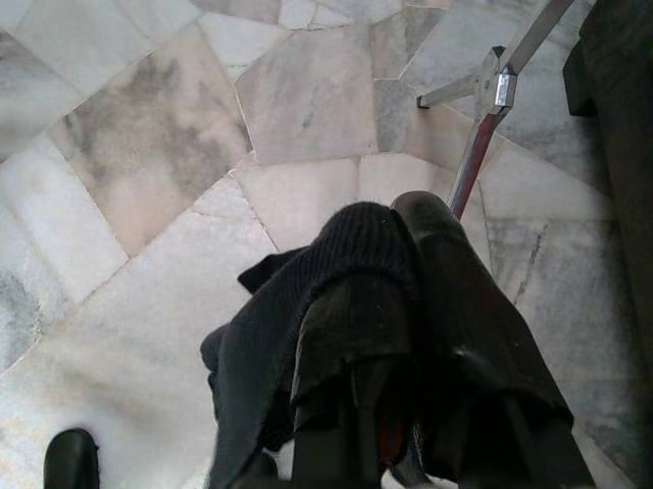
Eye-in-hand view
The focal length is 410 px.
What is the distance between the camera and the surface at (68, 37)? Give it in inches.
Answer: 32.5
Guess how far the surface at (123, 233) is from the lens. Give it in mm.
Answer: 707
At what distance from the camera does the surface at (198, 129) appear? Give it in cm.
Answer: 77.4
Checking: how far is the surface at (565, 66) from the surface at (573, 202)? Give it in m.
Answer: 0.303
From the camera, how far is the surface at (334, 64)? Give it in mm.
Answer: 834
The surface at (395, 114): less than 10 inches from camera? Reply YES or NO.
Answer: NO.
